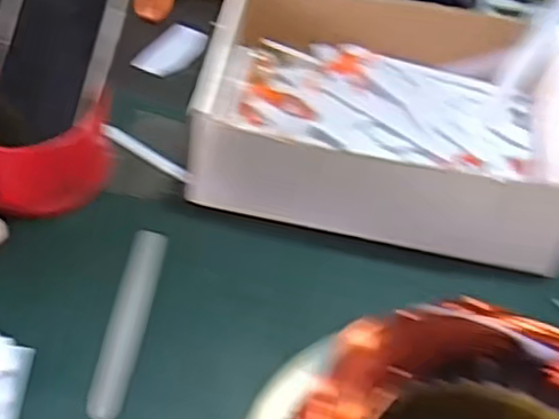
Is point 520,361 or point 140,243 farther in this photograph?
point 140,243

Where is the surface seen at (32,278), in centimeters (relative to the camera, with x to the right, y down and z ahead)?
(-15.7, 4.5, 44.6)

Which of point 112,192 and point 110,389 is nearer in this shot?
point 110,389

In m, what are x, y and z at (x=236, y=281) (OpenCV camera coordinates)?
(-0.030, 0.047, 0.481)

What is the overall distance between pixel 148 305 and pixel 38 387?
0.276 feet

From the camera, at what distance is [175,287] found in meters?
0.46

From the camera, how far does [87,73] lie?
0.48 meters

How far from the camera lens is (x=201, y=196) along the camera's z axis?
1.656 feet

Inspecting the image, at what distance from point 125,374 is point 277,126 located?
0.22 meters

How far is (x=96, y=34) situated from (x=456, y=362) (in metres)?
0.32

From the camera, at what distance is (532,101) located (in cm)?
58.8

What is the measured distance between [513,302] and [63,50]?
0.34 meters

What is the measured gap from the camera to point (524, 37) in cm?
58.1

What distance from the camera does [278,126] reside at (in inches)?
21.46

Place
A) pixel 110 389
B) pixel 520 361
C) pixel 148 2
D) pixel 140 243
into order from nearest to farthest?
pixel 520 361, pixel 110 389, pixel 140 243, pixel 148 2

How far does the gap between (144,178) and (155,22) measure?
196 millimetres

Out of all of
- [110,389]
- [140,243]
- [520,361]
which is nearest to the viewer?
[520,361]

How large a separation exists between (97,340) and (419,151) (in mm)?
261

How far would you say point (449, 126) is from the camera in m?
0.55

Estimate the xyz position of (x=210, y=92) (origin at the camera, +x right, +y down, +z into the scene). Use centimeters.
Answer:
(-4.6, -7.5, 46.6)

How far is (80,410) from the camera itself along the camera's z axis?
1.307ft

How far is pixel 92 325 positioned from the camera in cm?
43.0

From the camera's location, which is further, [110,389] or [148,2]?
[148,2]
